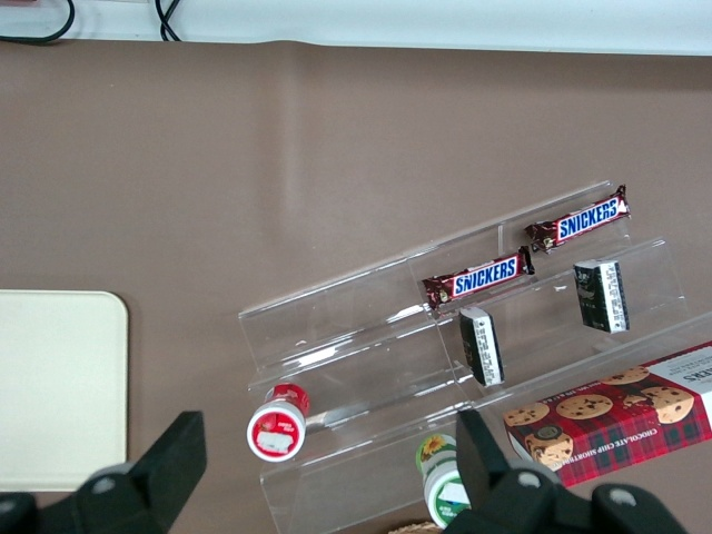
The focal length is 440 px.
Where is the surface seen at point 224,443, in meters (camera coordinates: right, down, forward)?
(-0.182, 0.236, 0.581)

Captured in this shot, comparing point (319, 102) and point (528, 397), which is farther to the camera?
point (319, 102)

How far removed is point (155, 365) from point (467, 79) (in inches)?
21.88

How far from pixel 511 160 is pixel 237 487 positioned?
0.564 metres

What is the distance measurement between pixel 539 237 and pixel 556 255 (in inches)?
2.51

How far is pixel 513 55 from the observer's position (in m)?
0.594

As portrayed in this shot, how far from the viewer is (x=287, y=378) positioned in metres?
0.567

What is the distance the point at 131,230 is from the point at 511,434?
504mm

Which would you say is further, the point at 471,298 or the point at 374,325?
the point at 374,325

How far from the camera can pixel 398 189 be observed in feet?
1.906

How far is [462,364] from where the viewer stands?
1.879 feet

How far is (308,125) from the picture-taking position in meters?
0.575

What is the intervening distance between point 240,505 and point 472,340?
39.1cm

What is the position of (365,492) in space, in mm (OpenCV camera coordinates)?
(3, 258, 500)

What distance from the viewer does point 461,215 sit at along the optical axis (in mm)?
584

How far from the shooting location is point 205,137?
1.865 ft

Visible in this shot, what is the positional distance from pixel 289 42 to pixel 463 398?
516mm

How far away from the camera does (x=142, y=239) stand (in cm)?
56.9

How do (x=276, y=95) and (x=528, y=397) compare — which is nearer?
(x=528, y=397)

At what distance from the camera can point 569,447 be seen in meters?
0.371

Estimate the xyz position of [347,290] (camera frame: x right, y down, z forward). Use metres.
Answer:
(-0.020, 0.035, 0.577)
